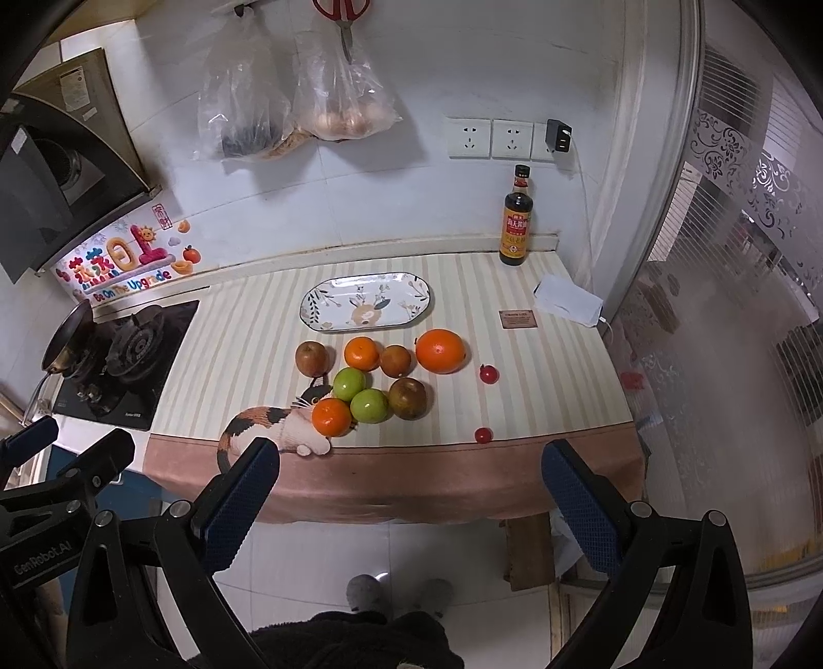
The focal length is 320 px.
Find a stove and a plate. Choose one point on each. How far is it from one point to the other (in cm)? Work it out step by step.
Stove: pixel (135, 374), depth ≈ 59.7 cm
Plate: pixel (373, 300), depth ≈ 67.2 cm
Gap across the image ≈ 65.3 cm
Depth gap = 67.2 - 59.7 = 7.5 cm
Total distance = sqrt(gap across the image^2 + depth gap^2) = sqrt(65.3^2 + 7.5^2) = 65.7 cm
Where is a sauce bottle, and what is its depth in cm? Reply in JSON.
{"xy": [518, 205], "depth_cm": 59.2}
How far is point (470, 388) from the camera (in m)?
0.536
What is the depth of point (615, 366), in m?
0.709
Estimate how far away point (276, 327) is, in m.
0.663
